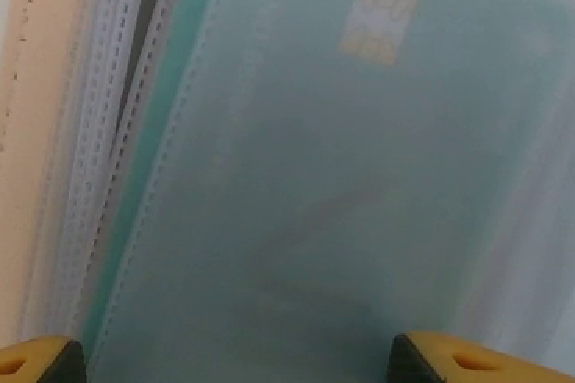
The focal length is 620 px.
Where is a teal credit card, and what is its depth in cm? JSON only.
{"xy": [355, 91], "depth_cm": 9.0}
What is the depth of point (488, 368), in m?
0.078
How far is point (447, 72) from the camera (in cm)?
8.9
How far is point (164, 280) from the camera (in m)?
0.096
